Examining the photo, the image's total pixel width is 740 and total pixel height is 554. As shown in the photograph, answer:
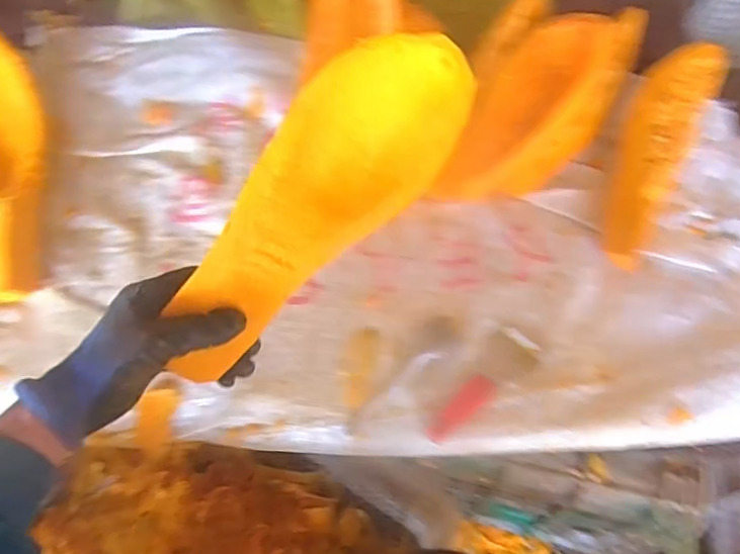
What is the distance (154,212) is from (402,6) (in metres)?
0.459

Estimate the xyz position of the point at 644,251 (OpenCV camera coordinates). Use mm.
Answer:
(332, -31, 664)

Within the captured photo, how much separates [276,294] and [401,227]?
0.814 ft

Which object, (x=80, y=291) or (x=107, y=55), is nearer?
(x=80, y=291)

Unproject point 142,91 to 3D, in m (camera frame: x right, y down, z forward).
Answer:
(-0.305, -0.250, 0.779)

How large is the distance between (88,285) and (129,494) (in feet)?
1.113

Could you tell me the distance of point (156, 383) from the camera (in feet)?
1.913

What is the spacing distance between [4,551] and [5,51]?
618 mm

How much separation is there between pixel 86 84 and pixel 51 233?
234 millimetres

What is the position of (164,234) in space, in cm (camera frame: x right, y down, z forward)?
(-24.2, -5.1, 68.3)

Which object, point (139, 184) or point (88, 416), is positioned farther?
point (139, 184)

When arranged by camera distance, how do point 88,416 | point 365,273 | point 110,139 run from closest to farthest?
point 88,416, point 365,273, point 110,139

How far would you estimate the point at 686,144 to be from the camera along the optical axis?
2.340 feet

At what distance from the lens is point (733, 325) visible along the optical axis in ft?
1.983

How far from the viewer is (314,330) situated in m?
0.623

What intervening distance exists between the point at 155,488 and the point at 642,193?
755mm

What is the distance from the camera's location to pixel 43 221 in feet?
2.201

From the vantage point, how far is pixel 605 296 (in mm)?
642

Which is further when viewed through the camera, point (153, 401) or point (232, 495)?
point (232, 495)

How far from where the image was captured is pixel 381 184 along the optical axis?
466 mm

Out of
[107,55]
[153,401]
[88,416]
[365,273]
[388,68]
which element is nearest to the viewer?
[88,416]

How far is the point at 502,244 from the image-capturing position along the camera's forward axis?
0.655m

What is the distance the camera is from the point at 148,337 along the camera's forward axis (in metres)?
0.388
